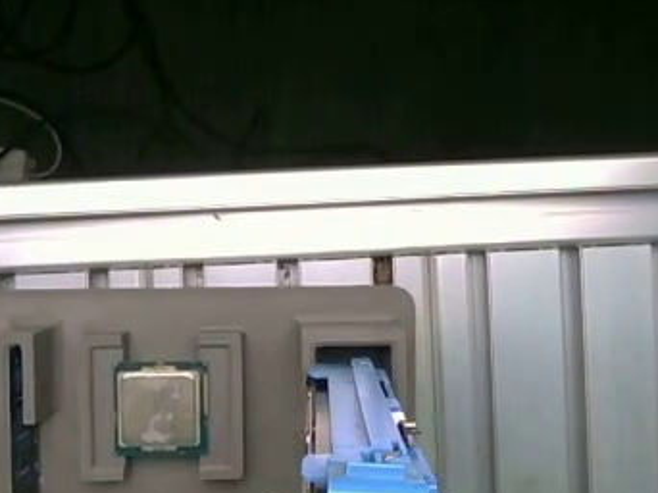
Query: How distant is the processor chip at column 160, row 407 from the grey holder tray at column 256, row 314?
Result: 5.3 centimeters
Query: Checking: how far is the grey holder tray at column 256, row 314 from my camera right now?
Result: 31.4 centimeters
Query: how far apart the disk at column 360, row 430 and point column 8, row 6
Result: 114.9 centimeters
Query: Find the depth of the disk at column 360, row 430.
Result: 18.3 centimeters
Query: Need to know the nearer one: point column 312, row 41 or the processor chip at column 160, row 407.
Result: the processor chip at column 160, row 407
Query: Point column 362, row 266 or point column 52, row 155, which one's closer?
Result: point column 362, row 266
Query: Point column 476, row 226 vs point column 301, row 143, which is nearer the lens?
Result: point column 476, row 226
Query: Quick one: depth of point column 179, row 112?
Result: 114.2 centimeters
